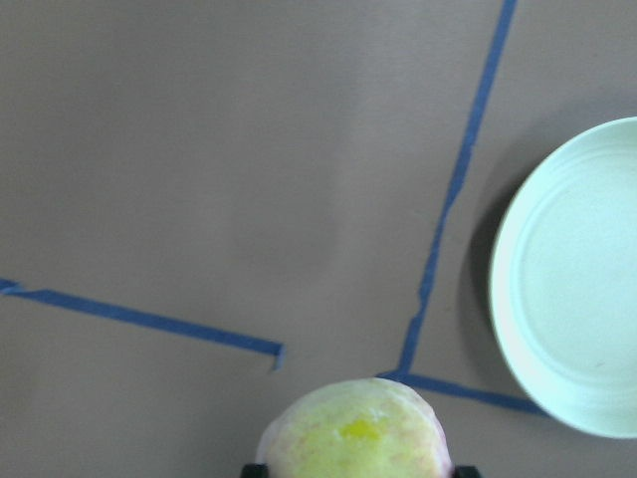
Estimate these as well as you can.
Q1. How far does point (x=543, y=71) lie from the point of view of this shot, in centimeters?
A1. Roughly 34.0cm

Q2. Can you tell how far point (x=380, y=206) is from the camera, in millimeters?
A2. Roughly 333mm

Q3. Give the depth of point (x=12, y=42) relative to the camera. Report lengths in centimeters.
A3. Roughly 30.0cm

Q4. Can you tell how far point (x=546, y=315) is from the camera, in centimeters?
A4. Roughly 34.5cm

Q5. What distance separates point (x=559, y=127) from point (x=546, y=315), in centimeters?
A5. Roughly 14.0cm

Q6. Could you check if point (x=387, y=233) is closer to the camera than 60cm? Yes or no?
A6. Yes

